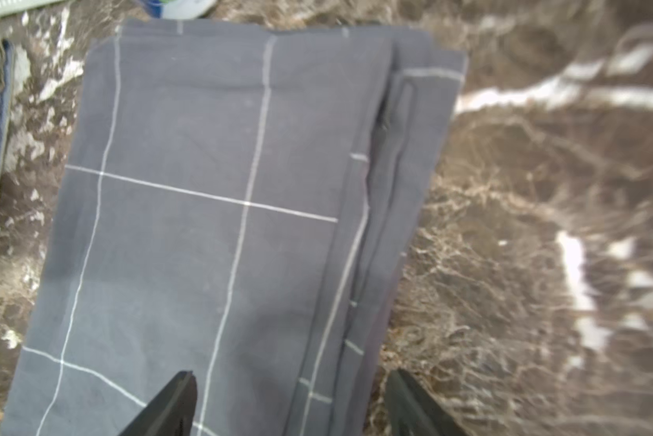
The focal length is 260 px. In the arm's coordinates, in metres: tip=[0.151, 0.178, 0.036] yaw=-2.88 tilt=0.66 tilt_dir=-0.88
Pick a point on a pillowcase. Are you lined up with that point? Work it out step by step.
Pillowcase: pixel (199, 163)
Going straight down, the gripper lands at: (299, 372)
Offset right in the picture: about -0.048 m
Offset up in the picture: about 0.086 m
Picture right, in the arm's axes = (cos(yaw), sin(yaw)) = (cos(-2.88), sin(-2.88)) = (-0.966, -0.259)
Picture up, in the arm's axes = (-sin(yaw), cos(yaw)) = (0.259, -0.966)
Move = offset right * picture right + offset up * picture up = -0.048 * (-0.966, -0.259) + 0.086 * (0.259, -0.966) = (0.069, -0.071) m
Goal = tip + move = (0.151, 0.178) + (0.069, -0.071) = (0.220, 0.107) m
Distance to move = sqrt(0.069^2 + (-0.071)^2) = 0.099 m
Lined up (within 0.02 m)? 0.099 >= 0.02, so no
